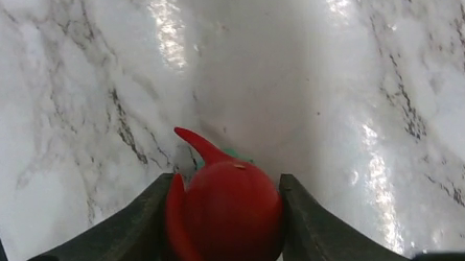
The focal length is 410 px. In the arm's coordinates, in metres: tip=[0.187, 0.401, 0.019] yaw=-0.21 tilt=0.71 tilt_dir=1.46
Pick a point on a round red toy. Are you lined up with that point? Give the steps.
Round red toy: at (225, 222)
Spot straight below the gripper: (228, 180)
Error right in the picture ≈ 0.003 m
Error up in the picture ≈ -0.003 m
Picture right, in the arm's axes = (cos(yaw), sin(yaw)) = (cos(-0.21), sin(-0.21)) = (0.978, -0.208)
Picture up, in the arm's axes = (-sin(yaw), cos(yaw)) = (0.208, 0.978)
Move = error right * picture right + error up * picture up = 0.003 * (0.978, -0.208) + (-0.003) * (0.208, 0.978) = (0.002, -0.004) m
Target = tip + move = (0.187, 0.401) + (0.002, -0.004) = (0.189, 0.397) m
Length of the move = sqrt(0.002^2 + (-0.004)^2) = 0.004 m
Lined up (within 0.02 m)? 0.004 < 0.02, so yes
